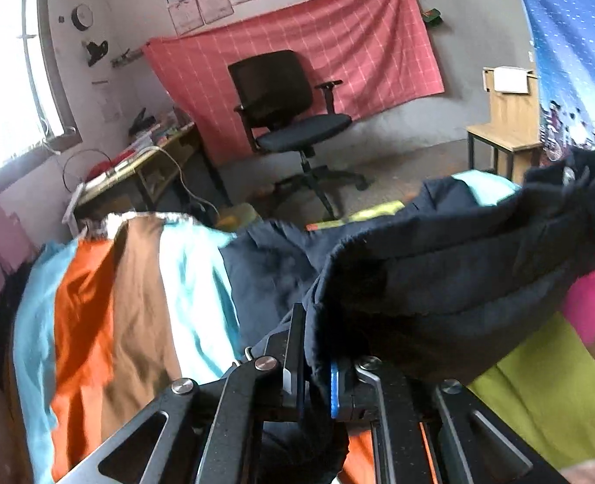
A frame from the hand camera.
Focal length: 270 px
the wooden chair at x=506, y=123 observed depth	99.0 centimetres
the cluttered desk at x=146, y=167 vs the dark navy padded jacket at x=463, y=280 farther	The cluttered desk
viewer distance to the surface at x=139, y=359	37.4 centimetres
the striped multicolour cover at x=107, y=297 z distance from camera	48.5 centimetres
the black office chair at x=285, y=106 camera depth	147.0 centimetres
